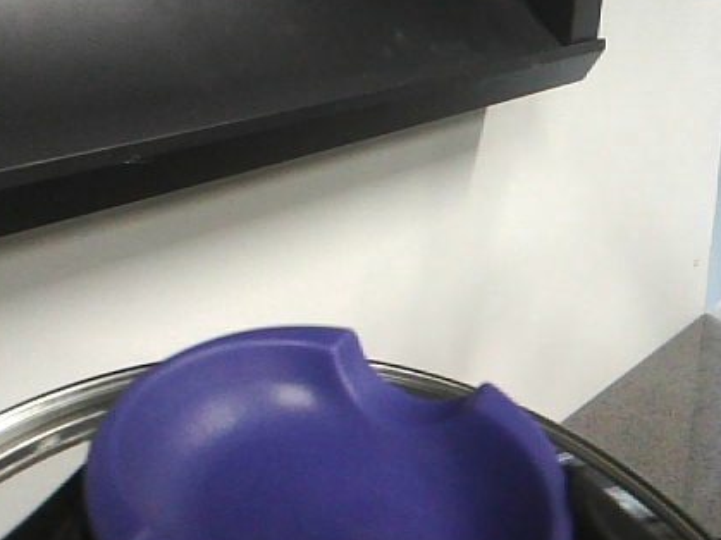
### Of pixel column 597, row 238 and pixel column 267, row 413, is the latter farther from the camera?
No

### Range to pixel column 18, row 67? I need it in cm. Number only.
27.2

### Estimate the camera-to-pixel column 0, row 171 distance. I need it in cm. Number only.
25.3

